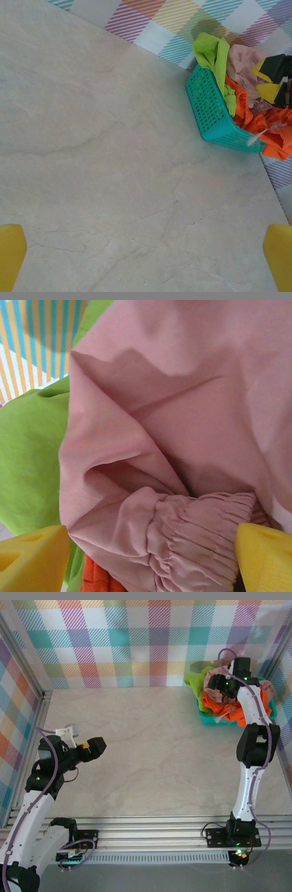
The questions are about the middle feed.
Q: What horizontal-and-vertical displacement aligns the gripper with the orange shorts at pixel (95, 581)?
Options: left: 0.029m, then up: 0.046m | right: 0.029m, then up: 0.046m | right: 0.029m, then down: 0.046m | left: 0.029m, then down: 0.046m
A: left: 0.029m, then down: 0.046m
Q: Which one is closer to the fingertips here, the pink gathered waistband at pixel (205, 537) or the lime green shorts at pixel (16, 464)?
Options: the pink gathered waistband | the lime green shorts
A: the pink gathered waistband
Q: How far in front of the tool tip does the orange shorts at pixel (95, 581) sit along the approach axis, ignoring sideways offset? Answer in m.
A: 0.013m.
